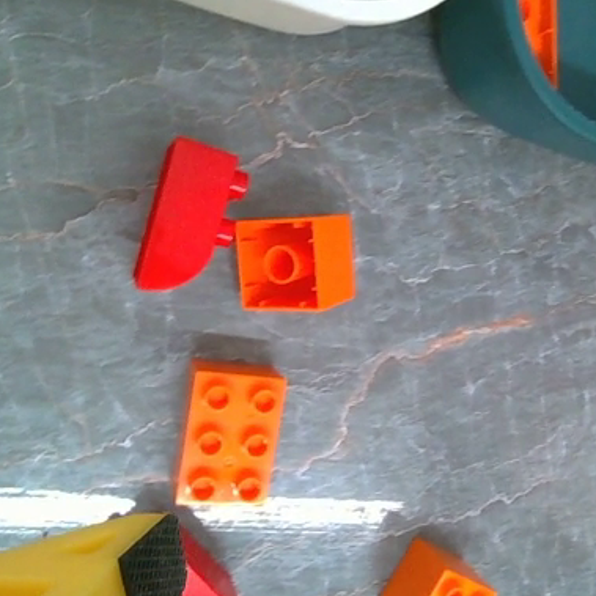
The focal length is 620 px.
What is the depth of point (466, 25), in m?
0.208
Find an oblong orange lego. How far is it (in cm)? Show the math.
Location: (228, 434)
Edges: (220, 502), (241, 367)
Span in pixels = √((241 - 220)² + (502 - 367)²) = 137 px
Physical span ≈ 4.8 cm
Distance from the camera = focal length × physical span / span in pixels = 620 × 4.8 / 137 = 21.7 cm
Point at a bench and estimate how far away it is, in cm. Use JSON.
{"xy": [551, 364], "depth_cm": 29.2}
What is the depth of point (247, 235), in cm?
21.7
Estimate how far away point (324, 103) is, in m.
0.229
